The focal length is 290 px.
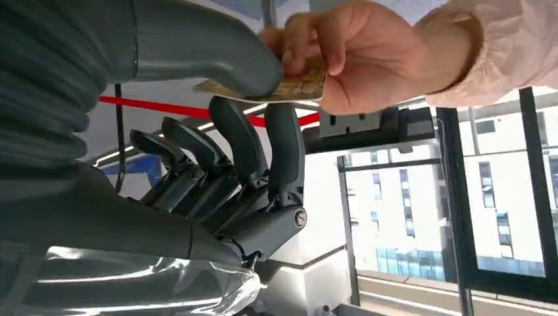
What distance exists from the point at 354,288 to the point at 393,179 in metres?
1.50

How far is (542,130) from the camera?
256.6 centimetres

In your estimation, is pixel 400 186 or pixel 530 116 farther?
pixel 400 186

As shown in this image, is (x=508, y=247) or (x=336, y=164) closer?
(x=508, y=247)

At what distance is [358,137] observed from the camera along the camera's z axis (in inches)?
35.98

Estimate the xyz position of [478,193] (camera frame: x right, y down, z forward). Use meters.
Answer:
(2.032, 0.336, 2.894)

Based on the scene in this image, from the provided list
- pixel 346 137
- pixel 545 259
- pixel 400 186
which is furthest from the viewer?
pixel 400 186

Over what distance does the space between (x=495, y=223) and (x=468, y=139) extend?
0.91 metres

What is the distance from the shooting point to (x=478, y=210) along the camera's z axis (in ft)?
9.41

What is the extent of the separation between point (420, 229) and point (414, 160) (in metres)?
0.81

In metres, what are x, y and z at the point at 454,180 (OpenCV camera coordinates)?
(1.724, 0.201, 2.795)

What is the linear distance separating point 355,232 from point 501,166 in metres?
1.76

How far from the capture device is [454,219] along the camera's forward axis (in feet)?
9.13

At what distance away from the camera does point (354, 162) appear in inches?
146.71

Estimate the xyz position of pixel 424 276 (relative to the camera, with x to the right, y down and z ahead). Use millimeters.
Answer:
(1685, 1355, 3287)

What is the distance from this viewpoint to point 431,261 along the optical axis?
323.3cm

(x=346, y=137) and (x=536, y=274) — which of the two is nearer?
(x=346, y=137)

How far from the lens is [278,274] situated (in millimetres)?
3104

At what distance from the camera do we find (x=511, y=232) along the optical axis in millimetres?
2695

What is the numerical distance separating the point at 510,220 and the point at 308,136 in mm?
2751

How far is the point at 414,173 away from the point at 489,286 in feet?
4.22

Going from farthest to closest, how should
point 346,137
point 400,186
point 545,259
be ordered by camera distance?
point 400,186 > point 545,259 > point 346,137

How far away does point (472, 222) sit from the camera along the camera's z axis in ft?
8.95
